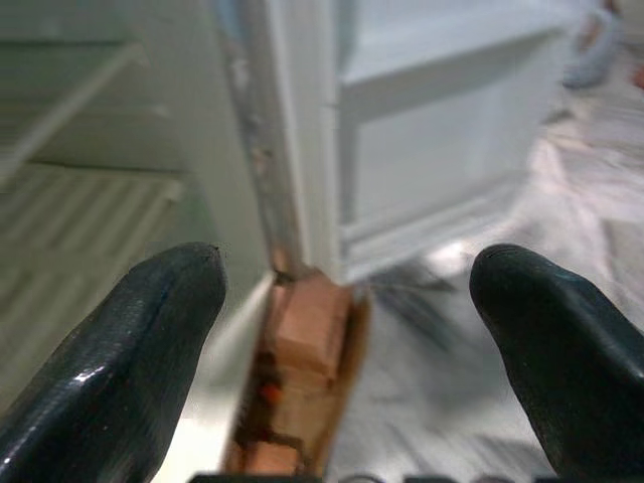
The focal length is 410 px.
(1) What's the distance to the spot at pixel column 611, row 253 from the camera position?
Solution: around 1.034 metres
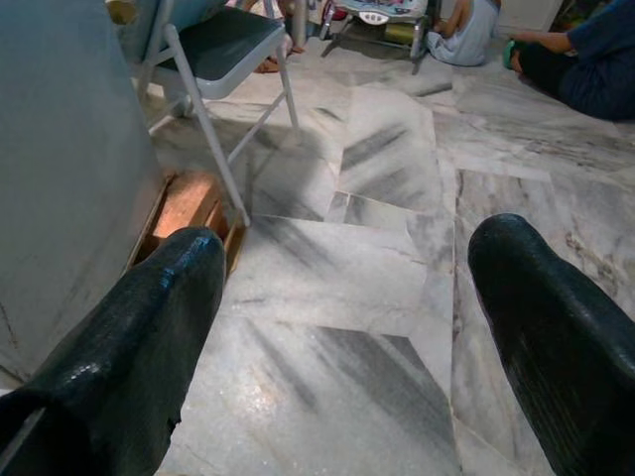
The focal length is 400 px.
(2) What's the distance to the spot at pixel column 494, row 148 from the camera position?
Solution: around 1.400 metres
